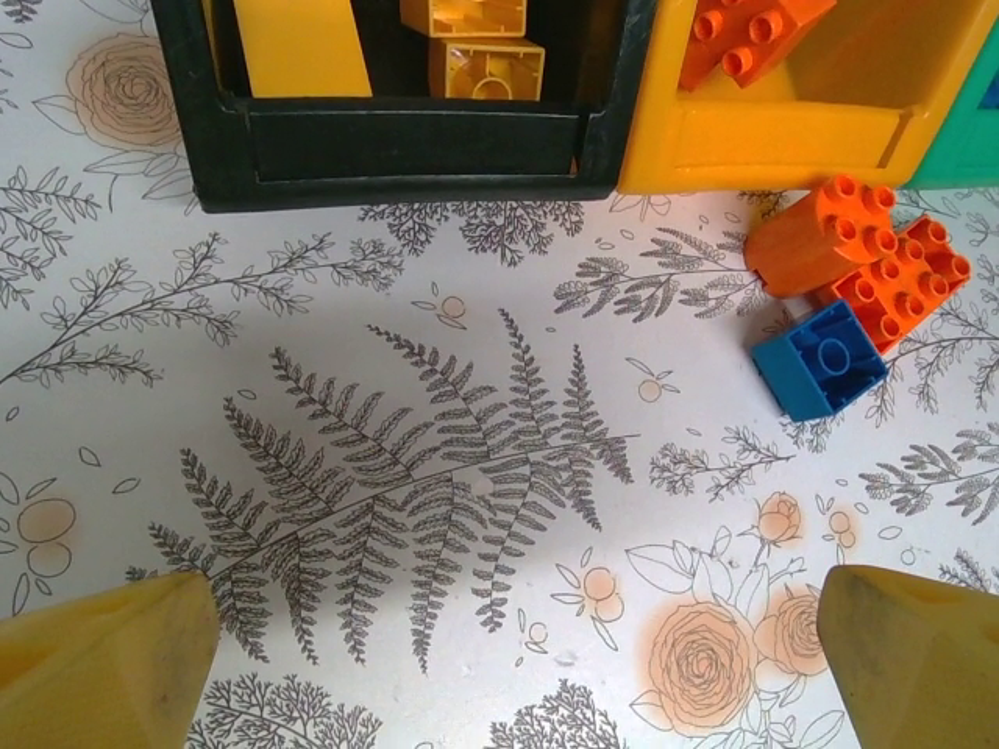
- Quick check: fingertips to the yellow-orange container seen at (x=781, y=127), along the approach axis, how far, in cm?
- approximately 14 centimeters
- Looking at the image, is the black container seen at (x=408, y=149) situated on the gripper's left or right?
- left
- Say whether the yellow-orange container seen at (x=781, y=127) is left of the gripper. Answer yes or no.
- no
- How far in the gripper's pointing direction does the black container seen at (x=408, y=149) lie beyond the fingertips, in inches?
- approximately 4 inches
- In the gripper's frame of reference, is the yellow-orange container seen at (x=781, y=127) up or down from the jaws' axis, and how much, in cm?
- up by 6 centimeters
